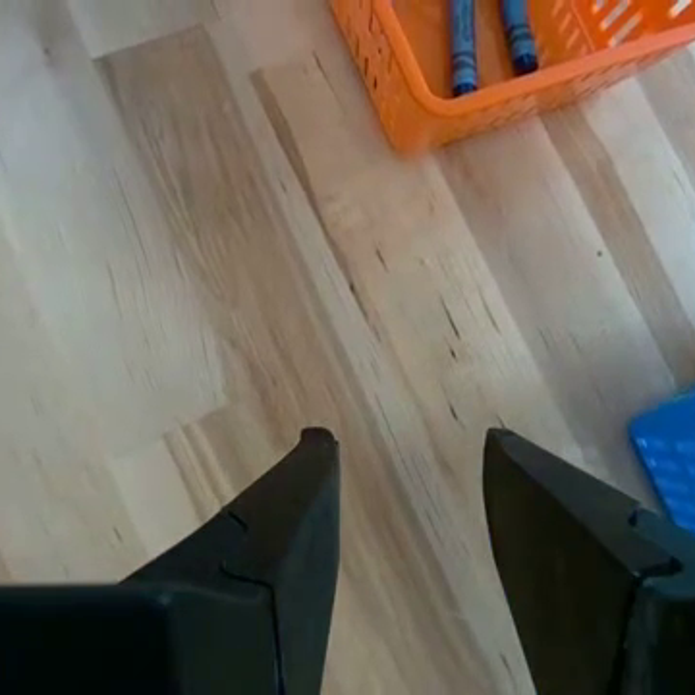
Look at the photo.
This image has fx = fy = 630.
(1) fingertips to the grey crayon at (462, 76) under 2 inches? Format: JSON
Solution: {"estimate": false}
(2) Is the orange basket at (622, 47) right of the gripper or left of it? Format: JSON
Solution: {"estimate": "right"}
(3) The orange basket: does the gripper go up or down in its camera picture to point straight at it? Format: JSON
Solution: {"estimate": "up"}
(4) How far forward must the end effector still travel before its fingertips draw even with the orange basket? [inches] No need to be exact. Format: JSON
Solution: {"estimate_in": 3}
